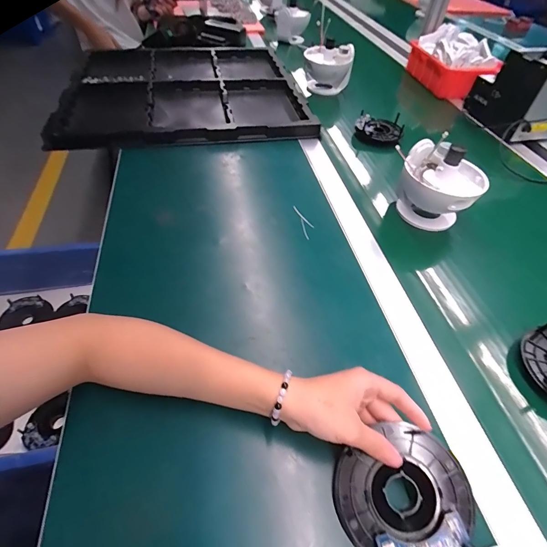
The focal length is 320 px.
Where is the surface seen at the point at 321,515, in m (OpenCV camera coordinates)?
(0.039, 0.195, 0.261)

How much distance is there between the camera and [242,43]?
1002 millimetres

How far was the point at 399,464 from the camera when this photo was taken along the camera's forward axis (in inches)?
10.16

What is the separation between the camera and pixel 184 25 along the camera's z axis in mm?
925

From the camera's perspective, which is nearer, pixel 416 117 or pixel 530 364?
pixel 530 364

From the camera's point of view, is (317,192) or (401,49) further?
(401,49)

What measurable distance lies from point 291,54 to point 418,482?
4.100 feet

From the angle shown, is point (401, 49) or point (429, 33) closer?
point (429, 33)

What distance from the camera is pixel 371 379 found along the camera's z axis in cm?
28.1

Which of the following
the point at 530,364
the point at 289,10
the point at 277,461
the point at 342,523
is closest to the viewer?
the point at 342,523

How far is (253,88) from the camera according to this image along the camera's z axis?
0.801 meters

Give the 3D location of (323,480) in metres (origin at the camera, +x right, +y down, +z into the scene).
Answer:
(0.042, 0.175, 0.275)

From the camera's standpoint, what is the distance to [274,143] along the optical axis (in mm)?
656

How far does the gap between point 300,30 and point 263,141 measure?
65.9cm

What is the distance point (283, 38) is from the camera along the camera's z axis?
1.034 m

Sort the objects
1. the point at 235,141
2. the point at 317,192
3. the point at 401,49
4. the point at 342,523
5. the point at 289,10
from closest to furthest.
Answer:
the point at 342,523 < the point at 317,192 < the point at 235,141 < the point at 289,10 < the point at 401,49

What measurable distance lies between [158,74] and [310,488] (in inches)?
37.23

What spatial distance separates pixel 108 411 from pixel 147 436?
0.141ft

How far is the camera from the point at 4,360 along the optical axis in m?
0.250

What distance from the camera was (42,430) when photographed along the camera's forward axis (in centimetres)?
56.0

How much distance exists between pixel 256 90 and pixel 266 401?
30.43 inches

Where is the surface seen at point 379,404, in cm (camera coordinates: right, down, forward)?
(9.3, 11.6, 28.7)

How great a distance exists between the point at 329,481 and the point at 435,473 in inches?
3.37
